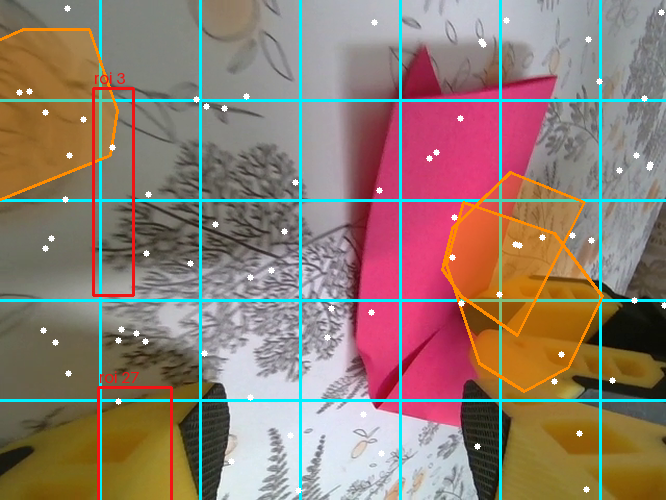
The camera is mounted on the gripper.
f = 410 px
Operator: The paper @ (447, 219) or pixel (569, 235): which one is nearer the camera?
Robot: The paper @ (447, 219).
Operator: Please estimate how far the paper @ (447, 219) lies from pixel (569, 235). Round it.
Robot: 18 centimeters.
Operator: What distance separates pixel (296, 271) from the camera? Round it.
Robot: 10 centimeters.
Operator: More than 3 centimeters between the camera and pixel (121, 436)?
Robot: Yes.
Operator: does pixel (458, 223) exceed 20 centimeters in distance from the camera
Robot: No.
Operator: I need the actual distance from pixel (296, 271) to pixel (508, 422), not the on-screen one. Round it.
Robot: 6 centimeters.
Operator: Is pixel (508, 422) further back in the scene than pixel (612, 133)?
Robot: No.
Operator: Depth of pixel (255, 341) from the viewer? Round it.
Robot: 10 centimeters.
